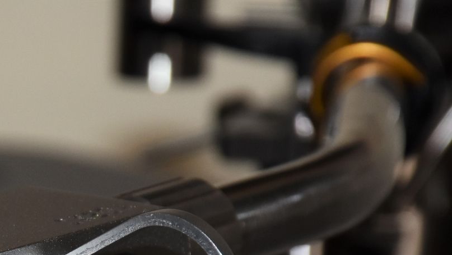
how far apart the spot at pixel (372, 170) and the gold band at (359, 56)
[centimetres]
~5.4 cm
Does the gold band at (359, 56) or the spot at pixel (330, 180) sit farther from the camera?
the gold band at (359, 56)
Range to the spot at pixel (34, 211) (centimetres)?
~20.2 cm
camera to the spot at pixel (372, 170) distance pls
[centimetres]
~24.9 cm
What's the depth of the spot at pixel (287, 207) in this frame (centimetres)?
~23.1 cm
How far from the spot at pixel (287, 207) is the spot at pixel (330, 180) (centimetres)?
~1.2 cm
